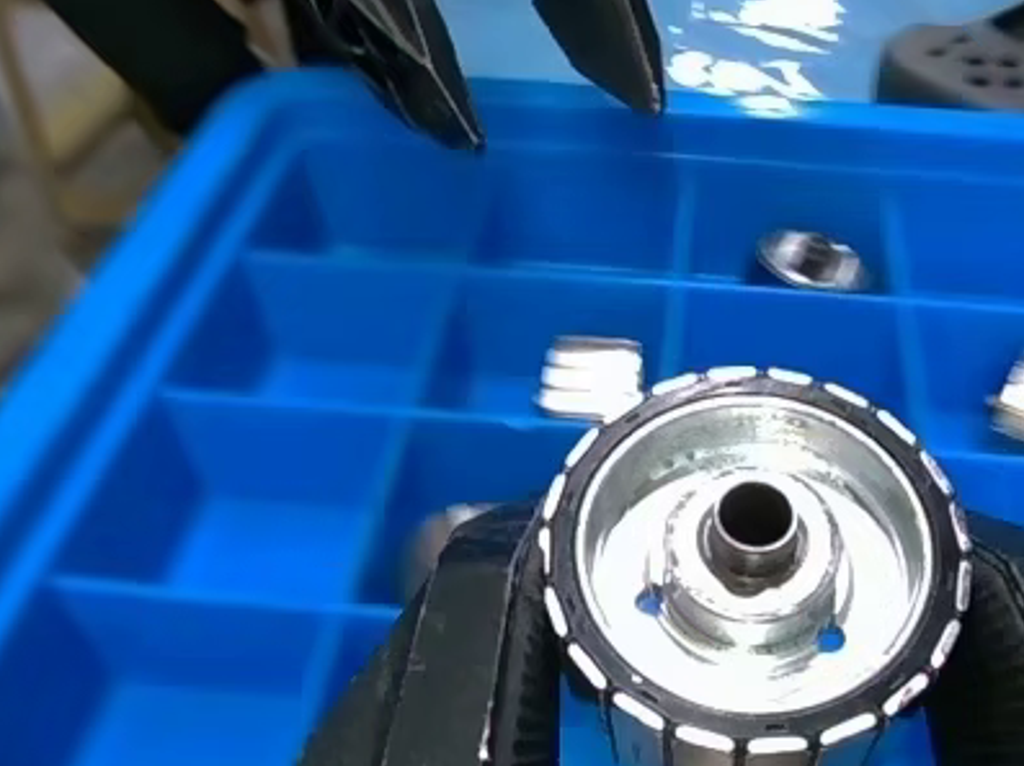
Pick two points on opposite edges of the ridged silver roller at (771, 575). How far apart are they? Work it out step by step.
True size ≈ 3.4 cm
Edges: (579, 674), (949, 485)
Apparent size = √((949 − 579)² + (674 − 485)²) = 415 px
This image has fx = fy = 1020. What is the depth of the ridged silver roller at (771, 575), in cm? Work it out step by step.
Distance from the camera = focal length × true size ÷ apparent size = 1020 × 3.4 ÷ 415 = 8.4 cm
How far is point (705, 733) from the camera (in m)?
0.075
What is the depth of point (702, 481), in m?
0.092
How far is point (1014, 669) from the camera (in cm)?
7.2
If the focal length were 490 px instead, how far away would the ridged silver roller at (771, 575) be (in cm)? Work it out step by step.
Distance from the camera = focal length × true size ÷ apparent size = 490 × 3.4 ÷ 415 = 4.0 cm
